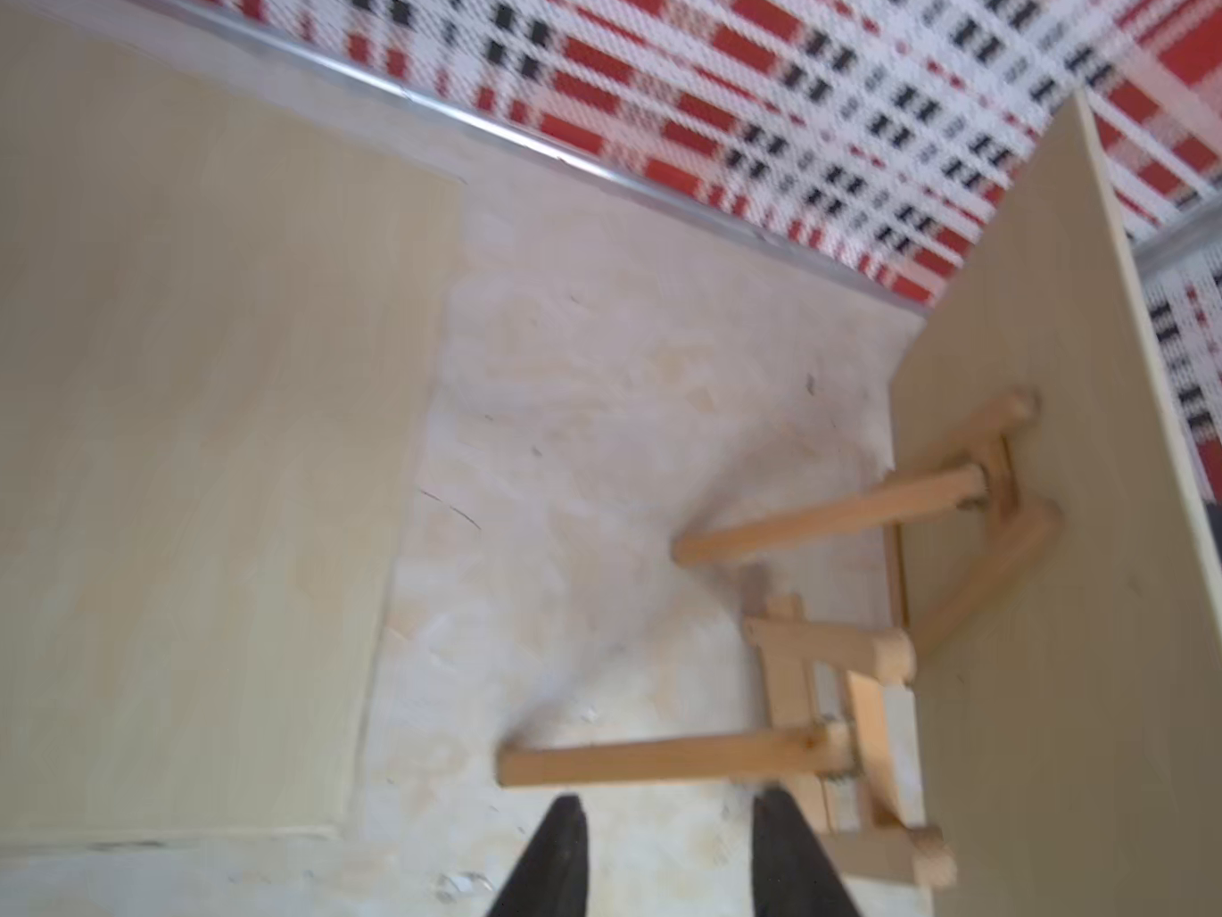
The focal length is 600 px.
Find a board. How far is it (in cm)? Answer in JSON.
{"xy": [124, 285], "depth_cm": 37.3}
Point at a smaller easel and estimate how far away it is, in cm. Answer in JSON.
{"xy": [808, 749], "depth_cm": 26.5}
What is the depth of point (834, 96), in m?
0.58
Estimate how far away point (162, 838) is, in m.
0.30
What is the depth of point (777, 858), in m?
0.08
